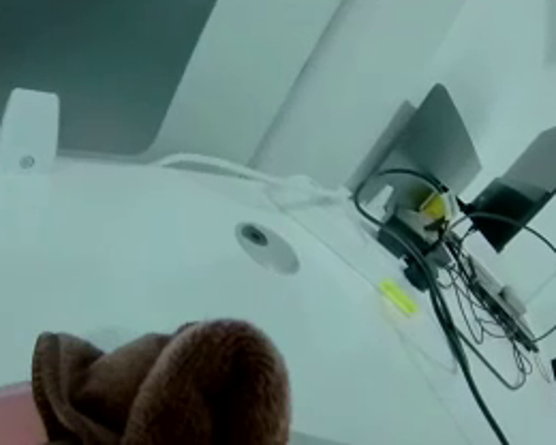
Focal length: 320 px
I need to know which of the cloth at x=182, y=405 and the point at x=65, y=287 is farther from the camera. The point at x=65, y=287
Estimate how far the point at x=65, y=287 lies from the cloth at x=182, y=405 in the physical scene. 0.115 m
Please tell me whether the point at x=73, y=202 or the point at x=266, y=159 is farther from the camera. The point at x=266, y=159
Which has the lower depth value, the point at x=131, y=304 or the point at x=274, y=234? The point at x=131, y=304
Between the point at x=266, y=159 and the point at x=259, y=373, what's the distance? 0.701 m
What's the distance between the point at x=131, y=304 and the point at x=274, y=234? 0.187 m
Work out which of the point at x=259, y=373 and the point at x=437, y=345 is closer to the camera. The point at x=259, y=373
distance from the point at x=437, y=345 to the point at x=73, y=202? 0.395 m
